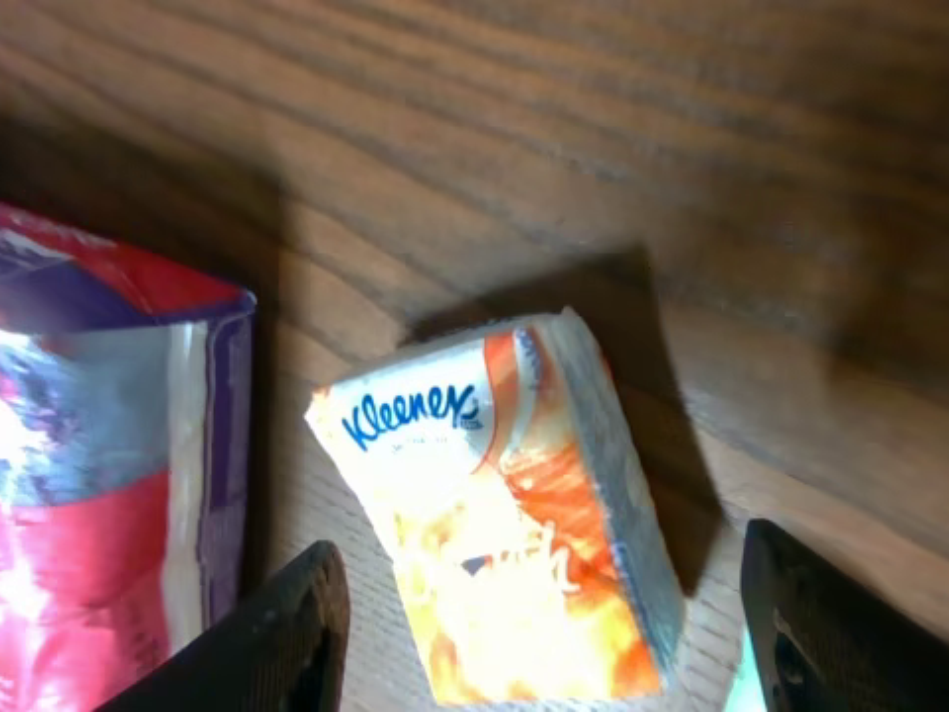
[request] Suppose the packet located at (78, 343) and the orange-and-white Kleenex tissue pack located at (473, 434) switched positions. On which side of the orange-and-white Kleenex tissue pack located at (473, 434) would the packet located at (78, 343) then be, left or right?
[reply] right
[request] Should a planner that only sees the right half of the picture be able to grasp the packet located at (78, 343)?
[reply] no
